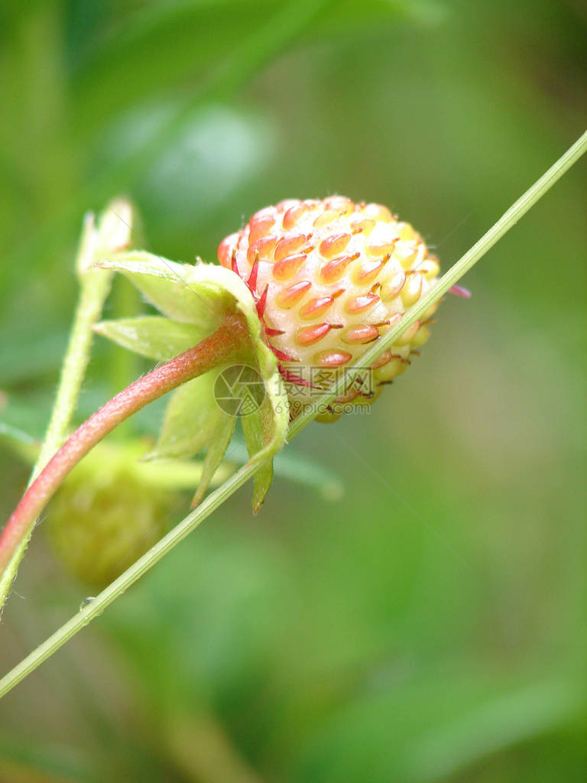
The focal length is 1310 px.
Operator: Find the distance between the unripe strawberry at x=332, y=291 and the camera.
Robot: 6.6 cm
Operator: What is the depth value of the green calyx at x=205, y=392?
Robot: 7.1 cm
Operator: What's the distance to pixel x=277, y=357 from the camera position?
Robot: 6.6 cm
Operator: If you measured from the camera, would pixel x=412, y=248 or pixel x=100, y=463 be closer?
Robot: pixel x=412, y=248
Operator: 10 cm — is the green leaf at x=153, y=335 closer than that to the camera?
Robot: yes
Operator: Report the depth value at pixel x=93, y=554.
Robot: 9.1 cm
